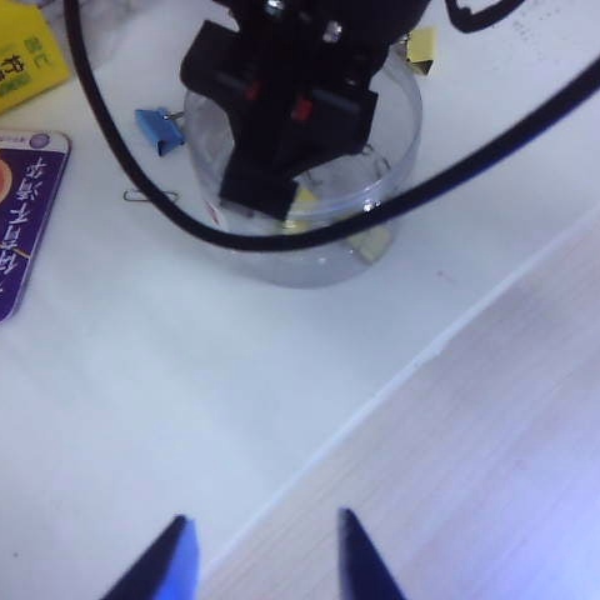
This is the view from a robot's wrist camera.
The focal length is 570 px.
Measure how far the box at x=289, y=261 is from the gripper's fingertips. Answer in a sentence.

The gap between the jaw tips and the box at x=289, y=261 is about 18.9 centimeters.

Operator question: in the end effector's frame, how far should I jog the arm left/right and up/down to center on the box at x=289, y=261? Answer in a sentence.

The sideways and vertical offset from the gripper's axis to the box at x=289, y=261 is 0.9 centimeters to the left and 3.7 centimeters down.

